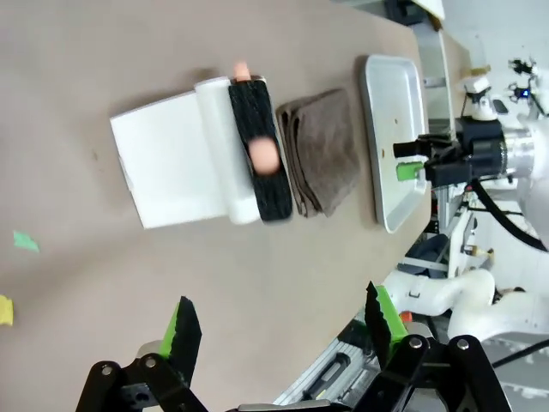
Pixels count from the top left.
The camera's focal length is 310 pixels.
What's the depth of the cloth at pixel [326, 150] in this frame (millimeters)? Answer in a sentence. The cloth at pixel [326, 150] is at a depth of 441mm.
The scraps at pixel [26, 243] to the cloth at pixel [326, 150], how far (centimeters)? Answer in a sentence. The scraps at pixel [26, 243] and the cloth at pixel [326, 150] sit about 38.9cm from each other.
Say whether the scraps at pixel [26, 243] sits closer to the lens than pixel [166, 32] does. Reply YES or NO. YES
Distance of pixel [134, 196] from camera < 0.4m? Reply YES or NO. YES
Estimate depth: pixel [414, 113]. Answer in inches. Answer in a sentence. From the viewpoint of this photo, pixel [414, 113] is 28.3in away.
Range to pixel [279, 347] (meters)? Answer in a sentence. The range from the camera to pixel [279, 347] is 0.437m.
